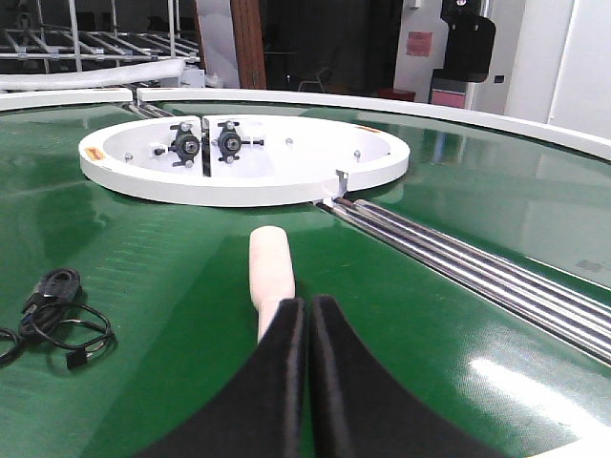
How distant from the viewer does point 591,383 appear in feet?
1.24

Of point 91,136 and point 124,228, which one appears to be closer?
point 124,228

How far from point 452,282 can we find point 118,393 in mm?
348

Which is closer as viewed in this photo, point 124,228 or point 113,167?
point 124,228

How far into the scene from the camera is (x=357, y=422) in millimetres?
66

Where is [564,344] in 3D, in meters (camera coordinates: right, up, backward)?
(0.229, -0.116, -0.424)

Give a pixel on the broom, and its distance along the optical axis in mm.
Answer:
(270,267), 413 mm

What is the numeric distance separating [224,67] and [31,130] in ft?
4.21

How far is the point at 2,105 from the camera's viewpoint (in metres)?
1.28

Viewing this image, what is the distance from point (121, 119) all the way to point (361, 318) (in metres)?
1.05

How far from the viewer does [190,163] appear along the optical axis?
44.92 inches

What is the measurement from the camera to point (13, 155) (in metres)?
0.90

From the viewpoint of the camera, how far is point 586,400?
35.9 cm

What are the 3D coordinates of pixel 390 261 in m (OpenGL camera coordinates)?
(0.101, -0.057, -0.564)

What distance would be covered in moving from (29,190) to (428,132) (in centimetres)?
101.1

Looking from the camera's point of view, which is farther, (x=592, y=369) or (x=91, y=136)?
(x=91, y=136)

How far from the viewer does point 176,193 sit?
683mm

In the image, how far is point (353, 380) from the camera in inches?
3.09
